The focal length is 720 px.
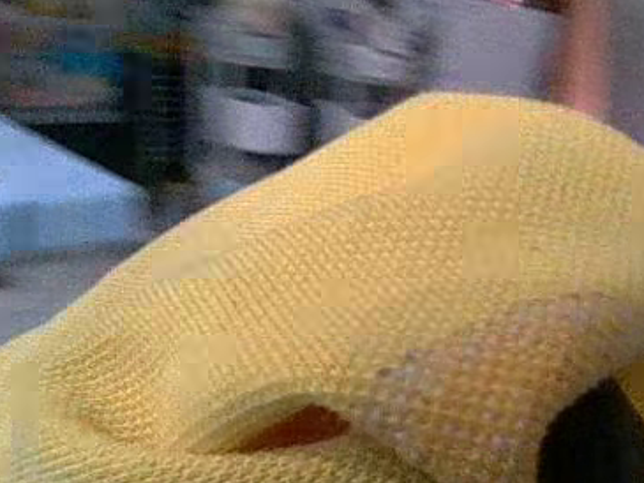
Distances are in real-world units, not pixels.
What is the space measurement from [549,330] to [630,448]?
0.057ft

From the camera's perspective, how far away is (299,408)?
2.27 inches

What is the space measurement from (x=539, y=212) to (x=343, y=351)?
21 mm

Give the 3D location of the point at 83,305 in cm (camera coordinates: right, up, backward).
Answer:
(-2.6, -0.7, -8.3)

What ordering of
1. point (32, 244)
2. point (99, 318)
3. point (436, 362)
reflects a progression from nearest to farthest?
point (436, 362), point (99, 318), point (32, 244)

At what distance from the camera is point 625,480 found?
2.31 inches

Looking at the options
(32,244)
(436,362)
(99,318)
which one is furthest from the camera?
(32,244)

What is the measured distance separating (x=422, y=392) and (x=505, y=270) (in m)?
0.013

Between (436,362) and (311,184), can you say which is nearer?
(436,362)

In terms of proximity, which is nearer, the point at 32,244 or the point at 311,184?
the point at 311,184

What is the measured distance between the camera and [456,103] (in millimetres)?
81

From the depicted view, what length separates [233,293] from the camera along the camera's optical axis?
0.067 m

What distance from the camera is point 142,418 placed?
6.7cm

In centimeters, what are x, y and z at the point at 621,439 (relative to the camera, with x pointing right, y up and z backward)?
(2.8, -1.8, -6.3)

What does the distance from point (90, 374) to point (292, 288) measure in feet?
0.080

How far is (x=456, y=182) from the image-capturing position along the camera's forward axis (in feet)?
0.210

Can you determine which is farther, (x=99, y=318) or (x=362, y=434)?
(x=99, y=318)

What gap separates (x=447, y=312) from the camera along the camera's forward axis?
0.183ft

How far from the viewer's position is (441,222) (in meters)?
0.062

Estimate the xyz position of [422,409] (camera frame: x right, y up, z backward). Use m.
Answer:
(0.008, -0.013, -0.053)

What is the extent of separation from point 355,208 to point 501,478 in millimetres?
27

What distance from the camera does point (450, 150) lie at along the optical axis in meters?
0.069
